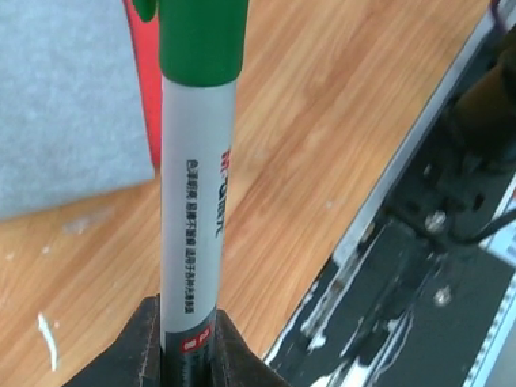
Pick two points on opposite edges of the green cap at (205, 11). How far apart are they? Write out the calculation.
Actual size ≈ 1.6 cm
Opposite edges: (137, 11), (246, 11)
Size in pixels = 246 - 137 = 109 px
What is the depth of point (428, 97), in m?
0.400
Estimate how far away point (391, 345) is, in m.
0.338
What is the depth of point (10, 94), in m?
0.305
